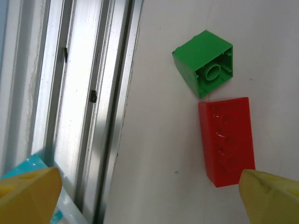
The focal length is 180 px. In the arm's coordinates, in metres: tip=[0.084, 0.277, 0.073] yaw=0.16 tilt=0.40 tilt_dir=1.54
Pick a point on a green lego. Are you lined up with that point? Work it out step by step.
Green lego: at (203, 61)
Going straight down, the gripper lands at: (145, 146)
Error right in the picture ≈ 0.037 m
Error up in the picture ≈ 0.065 m
Picture right, in the arm's axes = (cos(yaw), sin(yaw)) = (cos(0.16), sin(0.16)) = (0.987, 0.159)
Picture up, in the arm's axes = (-sin(yaw), cos(yaw)) = (-0.159, 0.987)
Move = error right · picture right + error up · picture up = 0.037 · (0.987, 0.159) + 0.065 · (-0.159, 0.987) = (0.026, 0.070) m
Goal = tip + move = (0.084, 0.277) + (0.026, 0.070) = (0.110, 0.347) m
Length of the move = √(0.026² + 0.070²) = 0.075 m
Lined up (within 0.02 m)? 0.075 ≥ 0.02, so no
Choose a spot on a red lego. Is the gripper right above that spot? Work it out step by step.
Red lego: at (227, 140)
Going straight down, the gripper lands at: (145, 146)
Error right in the picture ≈ 0.058 m
Error up in the picture ≈ 0.010 m
Picture right, in the arm's axes = (cos(yaw), sin(yaw)) = (cos(0.16), sin(0.16)) = (0.987, 0.159)
Picture up, in the arm's axes = (-sin(yaw), cos(yaw)) = (-0.159, 0.987)
Move = error right · picture right + error up · picture up = 0.058 · (0.987, 0.159) + 0.010 · (-0.159, 0.987) = (0.056, 0.019) m
Goal = tip + move = (0.084, 0.277) + (0.056, 0.019) = (0.140, 0.296) m
Length of the move = √(0.056² + 0.019²) = 0.059 m
Lined up (within 0.02 m)? 0.059 ≥ 0.02, so no
